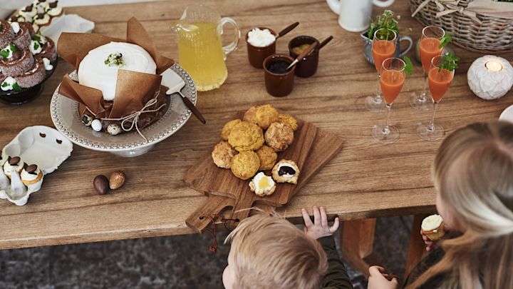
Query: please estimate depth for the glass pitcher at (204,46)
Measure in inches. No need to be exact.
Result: 76
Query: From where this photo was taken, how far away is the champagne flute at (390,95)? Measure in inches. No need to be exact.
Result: 71
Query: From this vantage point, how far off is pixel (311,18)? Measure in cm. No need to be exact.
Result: 217
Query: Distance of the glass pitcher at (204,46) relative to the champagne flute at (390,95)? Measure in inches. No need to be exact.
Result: 17
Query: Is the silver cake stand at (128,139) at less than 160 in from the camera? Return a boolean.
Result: true
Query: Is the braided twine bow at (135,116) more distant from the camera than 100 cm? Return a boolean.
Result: true
